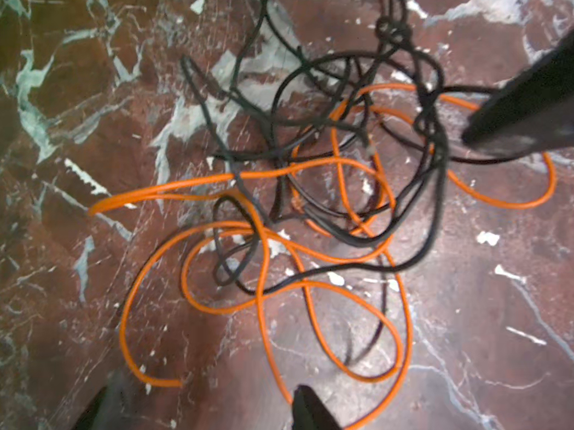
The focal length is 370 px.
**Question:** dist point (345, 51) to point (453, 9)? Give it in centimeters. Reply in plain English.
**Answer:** The 3D distance between point (345, 51) and point (453, 9) comes to 5.0 cm.

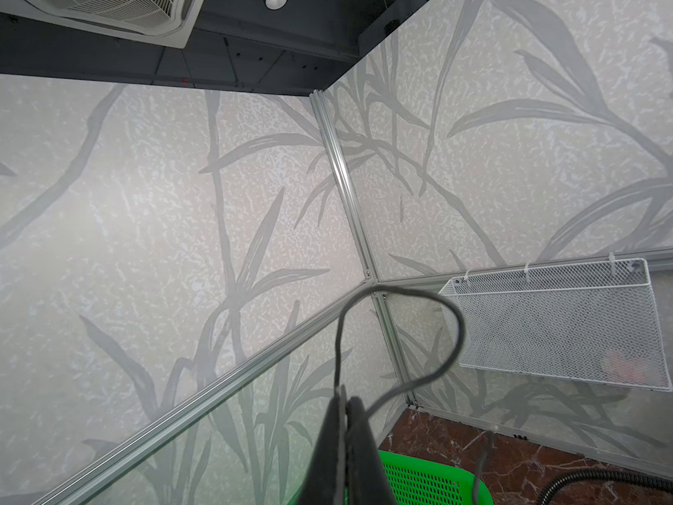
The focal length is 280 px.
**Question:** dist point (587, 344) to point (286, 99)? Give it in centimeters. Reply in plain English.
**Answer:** The 3D distance between point (587, 344) and point (286, 99) comes to 84.6 cm.

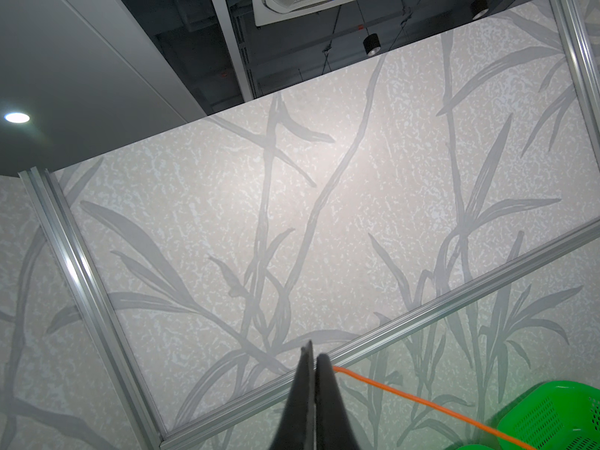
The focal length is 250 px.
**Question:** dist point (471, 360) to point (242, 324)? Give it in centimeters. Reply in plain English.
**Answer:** The 3D distance between point (471, 360) and point (242, 324) comes to 56.3 cm.

